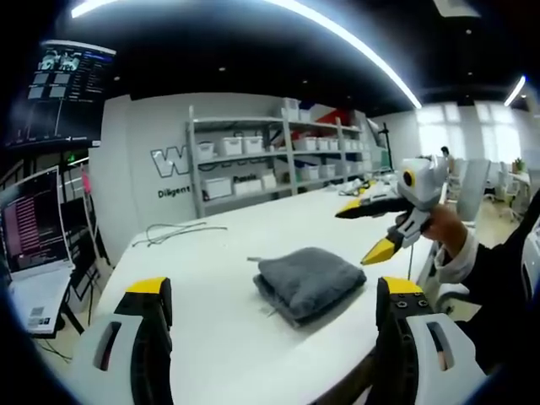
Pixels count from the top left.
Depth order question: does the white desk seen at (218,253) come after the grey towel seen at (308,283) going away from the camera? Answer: Yep
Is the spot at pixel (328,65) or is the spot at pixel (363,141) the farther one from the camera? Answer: The spot at pixel (363,141)
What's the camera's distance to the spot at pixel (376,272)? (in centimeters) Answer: 35 cm
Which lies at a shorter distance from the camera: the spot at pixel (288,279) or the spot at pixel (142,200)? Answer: The spot at pixel (288,279)
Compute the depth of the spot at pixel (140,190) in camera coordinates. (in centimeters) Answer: 241 cm
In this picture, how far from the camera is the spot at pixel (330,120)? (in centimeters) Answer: 495 cm
